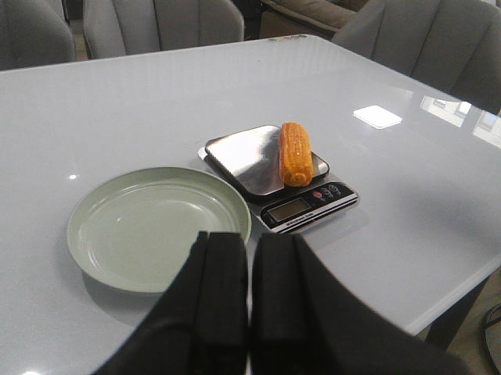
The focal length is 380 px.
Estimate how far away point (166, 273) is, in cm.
39.6
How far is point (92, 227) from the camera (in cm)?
43.1
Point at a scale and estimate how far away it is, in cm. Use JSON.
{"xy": [243, 156], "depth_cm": 53.0}
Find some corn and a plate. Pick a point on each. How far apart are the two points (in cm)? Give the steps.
Corn: pixel (294, 148), depth ≈ 48.8 cm
Plate: pixel (135, 228), depth ≈ 44.3 cm
Gap in the image plane ≈ 21.1 cm
Depth gap = 48.8 - 44.3 = 4.5 cm
Straight-line distance = √(gap in the image plane² + depth gap²) = √(21.1² + 4.5²) = 21.6 cm
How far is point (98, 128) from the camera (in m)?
0.630
